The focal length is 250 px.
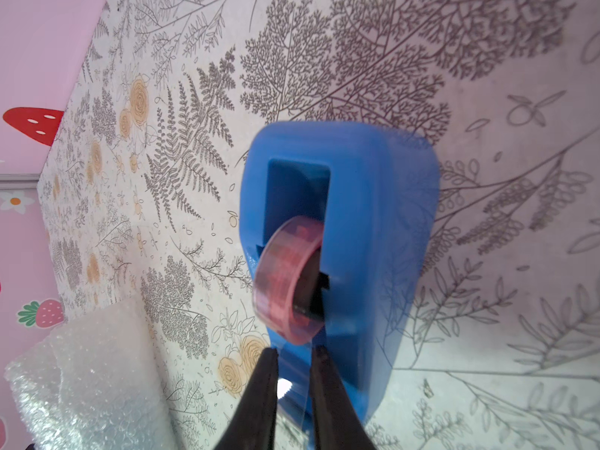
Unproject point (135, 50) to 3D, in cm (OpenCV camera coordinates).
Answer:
(-15.2, -14.9, 22.5)

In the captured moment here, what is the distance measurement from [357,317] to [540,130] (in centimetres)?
7.7

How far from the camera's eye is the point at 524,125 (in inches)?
3.17

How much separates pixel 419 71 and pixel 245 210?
8.1 cm

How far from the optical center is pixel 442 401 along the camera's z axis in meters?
0.107

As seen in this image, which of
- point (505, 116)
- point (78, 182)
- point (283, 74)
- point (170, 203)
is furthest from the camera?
point (78, 182)

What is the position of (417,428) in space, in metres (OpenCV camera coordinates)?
(0.052, 0.084, 0.115)

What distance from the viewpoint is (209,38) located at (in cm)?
16.3

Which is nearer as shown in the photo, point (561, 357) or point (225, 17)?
point (561, 357)

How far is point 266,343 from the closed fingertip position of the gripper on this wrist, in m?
0.078

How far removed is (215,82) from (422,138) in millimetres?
137

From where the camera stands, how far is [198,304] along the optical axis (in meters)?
0.214

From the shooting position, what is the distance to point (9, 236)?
61.7 centimetres

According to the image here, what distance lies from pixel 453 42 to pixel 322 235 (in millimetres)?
78

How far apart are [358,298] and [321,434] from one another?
0.032 meters

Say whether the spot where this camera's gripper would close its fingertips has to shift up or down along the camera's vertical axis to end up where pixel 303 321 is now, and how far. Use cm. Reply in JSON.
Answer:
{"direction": "up", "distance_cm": 2.1}

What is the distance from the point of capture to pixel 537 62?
0.077 metres

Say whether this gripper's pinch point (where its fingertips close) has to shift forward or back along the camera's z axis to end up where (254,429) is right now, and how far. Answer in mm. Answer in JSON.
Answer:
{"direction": "back", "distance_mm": 35}

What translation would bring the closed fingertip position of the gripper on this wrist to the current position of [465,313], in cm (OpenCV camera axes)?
(6.4, -1.8, 0.1)

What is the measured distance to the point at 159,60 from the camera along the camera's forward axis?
0.202 meters

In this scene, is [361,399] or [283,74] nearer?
[361,399]

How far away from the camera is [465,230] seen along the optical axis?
0.306ft

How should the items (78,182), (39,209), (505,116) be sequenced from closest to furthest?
(505,116)
(78,182)
(39,209)

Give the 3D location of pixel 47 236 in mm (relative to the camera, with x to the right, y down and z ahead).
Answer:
(-641, 26, 621)

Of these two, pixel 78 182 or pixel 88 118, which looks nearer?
pixel 88 118

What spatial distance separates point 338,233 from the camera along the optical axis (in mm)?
68

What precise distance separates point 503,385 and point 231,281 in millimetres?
152
